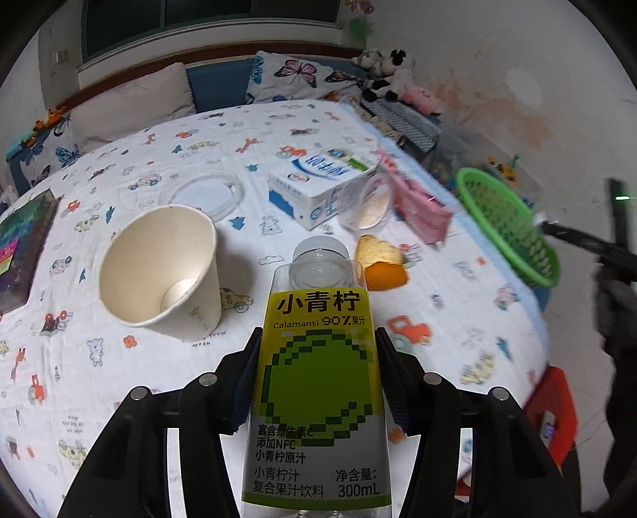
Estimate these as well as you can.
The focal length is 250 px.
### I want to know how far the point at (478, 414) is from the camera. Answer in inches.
~2.4 in

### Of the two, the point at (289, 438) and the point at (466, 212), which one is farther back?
The point at (466, 212)

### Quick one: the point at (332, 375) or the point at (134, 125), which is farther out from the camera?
The point at (134, 125)

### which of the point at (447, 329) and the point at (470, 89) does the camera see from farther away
The point at (470, 89)

